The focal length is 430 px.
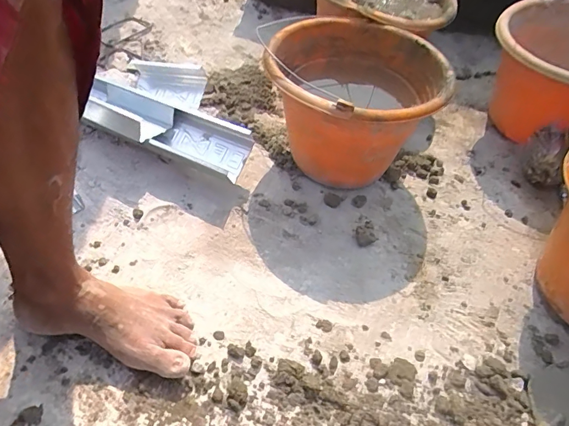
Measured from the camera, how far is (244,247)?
23.27 inches

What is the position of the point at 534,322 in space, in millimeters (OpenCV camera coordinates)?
(322, 141, 555)

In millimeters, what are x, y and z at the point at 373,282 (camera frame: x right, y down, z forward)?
(118, 94, 576)

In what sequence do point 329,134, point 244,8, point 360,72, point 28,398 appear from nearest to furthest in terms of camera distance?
point 28,398, point 329,134, point 360,72, point 244,8

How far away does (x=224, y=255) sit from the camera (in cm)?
58.2

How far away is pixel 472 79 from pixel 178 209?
635 mm

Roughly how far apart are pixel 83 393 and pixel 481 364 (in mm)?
454

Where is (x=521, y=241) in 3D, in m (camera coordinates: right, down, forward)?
(0.347, 0.041, 0.630)

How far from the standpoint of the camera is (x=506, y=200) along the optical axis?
0.674 meters

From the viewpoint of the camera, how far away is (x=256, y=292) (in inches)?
21.77

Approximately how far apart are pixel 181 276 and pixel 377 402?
0.280 metres

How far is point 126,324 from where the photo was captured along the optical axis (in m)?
0.463

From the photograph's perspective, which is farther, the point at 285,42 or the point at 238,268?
the point at 285,42

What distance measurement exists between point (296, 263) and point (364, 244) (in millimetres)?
103

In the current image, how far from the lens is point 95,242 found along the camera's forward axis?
0.580 m

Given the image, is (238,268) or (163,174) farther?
(163,174)

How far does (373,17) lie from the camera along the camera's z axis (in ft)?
2.123

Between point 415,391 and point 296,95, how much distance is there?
0.370m

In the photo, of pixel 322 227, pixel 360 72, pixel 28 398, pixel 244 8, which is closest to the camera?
pixel 28 398

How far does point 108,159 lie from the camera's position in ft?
2.160

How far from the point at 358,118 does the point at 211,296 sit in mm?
283

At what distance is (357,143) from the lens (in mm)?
561
